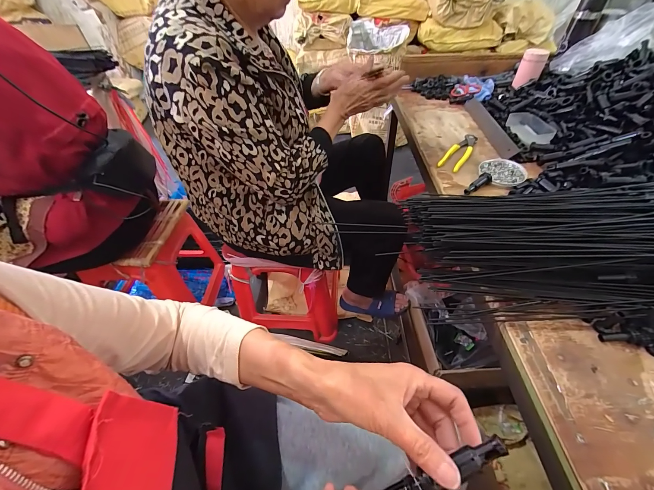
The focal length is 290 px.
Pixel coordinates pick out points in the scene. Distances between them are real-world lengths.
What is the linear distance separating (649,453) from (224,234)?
0.789 m

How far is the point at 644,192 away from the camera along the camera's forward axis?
42.8cm

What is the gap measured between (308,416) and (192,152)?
55.1 centimetres

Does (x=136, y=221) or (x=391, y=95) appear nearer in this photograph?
(x=391, y=95)

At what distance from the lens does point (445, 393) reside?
0.818 ft

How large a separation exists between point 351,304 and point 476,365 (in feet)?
1.406

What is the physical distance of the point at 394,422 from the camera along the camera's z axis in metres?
0.224

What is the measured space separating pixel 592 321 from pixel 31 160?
3.368 feet

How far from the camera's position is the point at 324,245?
0.732 metres

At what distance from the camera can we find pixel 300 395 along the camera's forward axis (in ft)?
0.871

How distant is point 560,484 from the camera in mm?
287

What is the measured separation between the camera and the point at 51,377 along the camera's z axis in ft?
0.608

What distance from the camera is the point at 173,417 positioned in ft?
0.824

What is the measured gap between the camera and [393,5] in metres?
1.740

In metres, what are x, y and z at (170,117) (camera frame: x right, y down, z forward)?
(-0.294, -0.240, 0.539)

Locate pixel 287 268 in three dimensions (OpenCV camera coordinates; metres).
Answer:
(-0.125, 0.073, 0.906)

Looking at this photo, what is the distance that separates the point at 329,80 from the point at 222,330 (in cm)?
61.3

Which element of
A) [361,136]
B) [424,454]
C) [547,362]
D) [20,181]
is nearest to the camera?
[424,454]

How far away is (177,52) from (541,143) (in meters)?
0.757

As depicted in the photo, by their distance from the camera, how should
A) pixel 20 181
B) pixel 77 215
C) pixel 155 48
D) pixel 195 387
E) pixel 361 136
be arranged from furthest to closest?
pixel 361 136 → pixel 77 215 → pixel 20 181 → pixel 155 48 → pixel 195 387

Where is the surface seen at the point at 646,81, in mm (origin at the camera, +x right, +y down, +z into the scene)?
(676, -345, 607)

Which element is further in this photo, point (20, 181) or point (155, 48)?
point (20, 181)

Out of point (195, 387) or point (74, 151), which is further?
point (74, 151)
